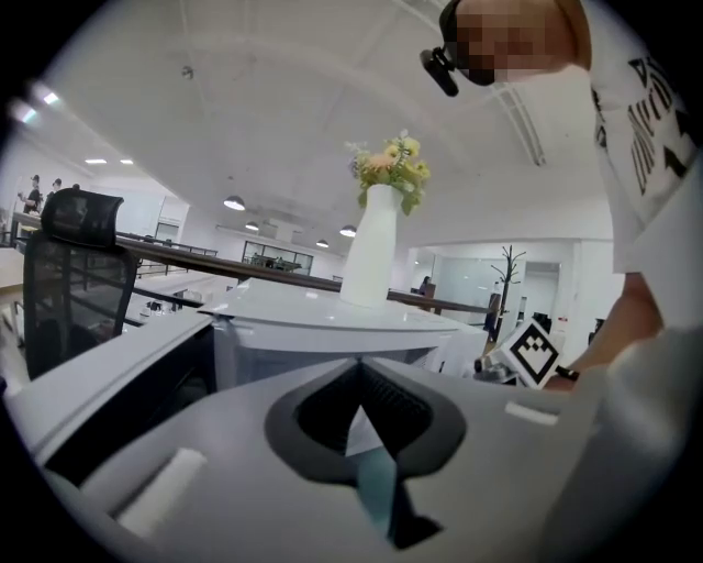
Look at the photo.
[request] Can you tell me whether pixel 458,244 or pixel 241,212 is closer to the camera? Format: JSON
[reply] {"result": "pixel 458,244"}
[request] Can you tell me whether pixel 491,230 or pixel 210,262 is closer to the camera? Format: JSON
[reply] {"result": "pixel 210,262"}
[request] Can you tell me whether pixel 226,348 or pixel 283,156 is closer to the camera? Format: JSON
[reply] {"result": "pixel 226,348"}
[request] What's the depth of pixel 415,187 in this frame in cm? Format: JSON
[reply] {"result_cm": 31}
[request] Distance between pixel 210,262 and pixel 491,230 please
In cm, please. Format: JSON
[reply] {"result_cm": 339}
